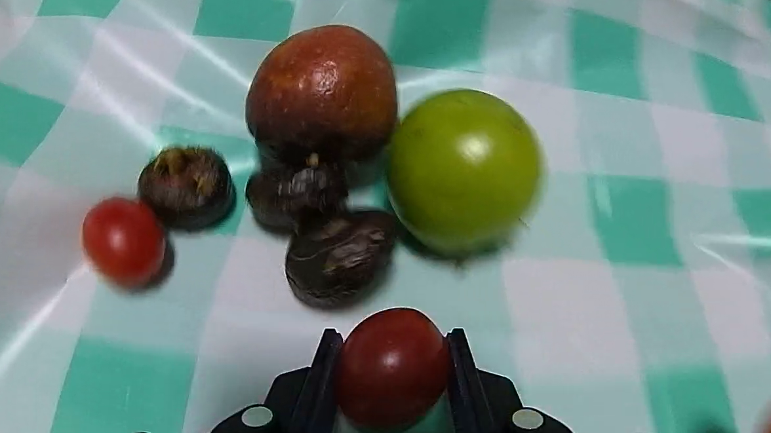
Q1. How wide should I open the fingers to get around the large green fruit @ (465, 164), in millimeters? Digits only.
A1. 56

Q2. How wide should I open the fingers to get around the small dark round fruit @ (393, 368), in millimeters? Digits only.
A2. 36

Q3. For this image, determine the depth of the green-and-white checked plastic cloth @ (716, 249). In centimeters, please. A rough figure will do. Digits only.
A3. 18

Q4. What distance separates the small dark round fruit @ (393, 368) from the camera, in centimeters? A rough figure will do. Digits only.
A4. 10

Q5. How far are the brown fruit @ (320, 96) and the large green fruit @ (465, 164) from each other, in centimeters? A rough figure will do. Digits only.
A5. 6

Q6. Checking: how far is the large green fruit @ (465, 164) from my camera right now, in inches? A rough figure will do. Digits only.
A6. 5

